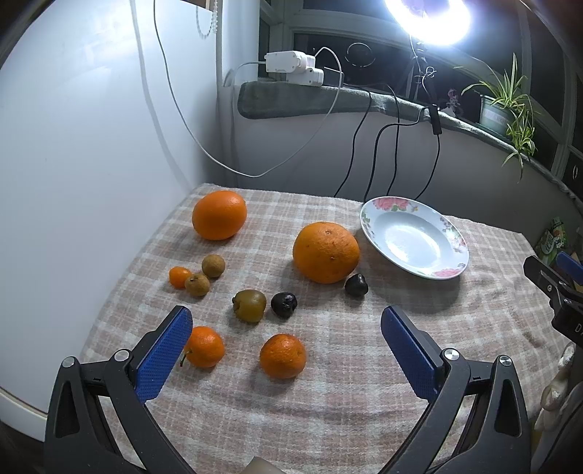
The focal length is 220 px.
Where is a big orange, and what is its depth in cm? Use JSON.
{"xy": [325, 252], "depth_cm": 22.6}
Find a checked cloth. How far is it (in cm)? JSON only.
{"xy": [346, 364], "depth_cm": 17.6}
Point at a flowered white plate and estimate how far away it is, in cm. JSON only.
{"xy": [413, 237], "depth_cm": 30.8}
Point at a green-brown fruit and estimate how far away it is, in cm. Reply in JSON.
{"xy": [250, 305], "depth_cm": 20.0}
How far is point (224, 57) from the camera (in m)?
0.367
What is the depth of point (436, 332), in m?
0.193
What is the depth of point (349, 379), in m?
0.165
